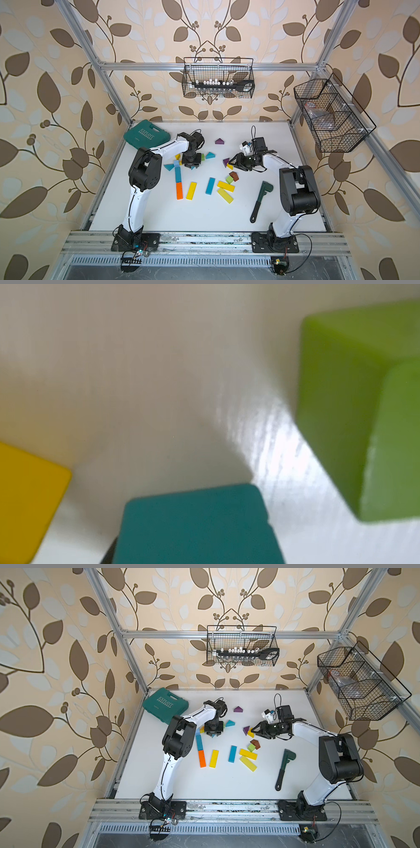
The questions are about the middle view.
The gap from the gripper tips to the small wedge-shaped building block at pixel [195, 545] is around 3 cm.
